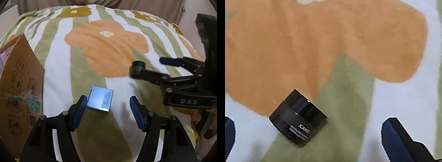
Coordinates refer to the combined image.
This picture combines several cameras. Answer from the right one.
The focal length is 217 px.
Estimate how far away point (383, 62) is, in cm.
19.4
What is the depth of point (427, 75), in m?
0.18
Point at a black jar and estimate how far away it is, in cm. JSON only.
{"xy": [299, 119], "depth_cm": 15.2}
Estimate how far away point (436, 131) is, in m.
0.16
